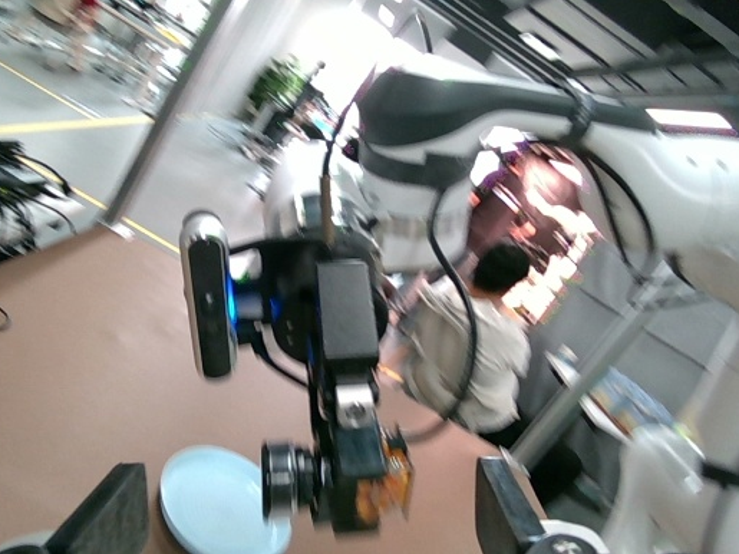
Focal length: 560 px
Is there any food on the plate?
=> No, none is visible.
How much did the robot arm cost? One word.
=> Unknown
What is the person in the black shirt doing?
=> The person's shirt is light-coloured, not black.
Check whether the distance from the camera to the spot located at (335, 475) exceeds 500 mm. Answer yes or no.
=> No.
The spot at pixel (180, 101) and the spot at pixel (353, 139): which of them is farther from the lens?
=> The spot at pixel (180, 101).
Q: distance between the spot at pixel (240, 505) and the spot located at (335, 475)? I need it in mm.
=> 473 mm.
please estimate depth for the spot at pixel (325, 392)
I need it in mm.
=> 351 mm.
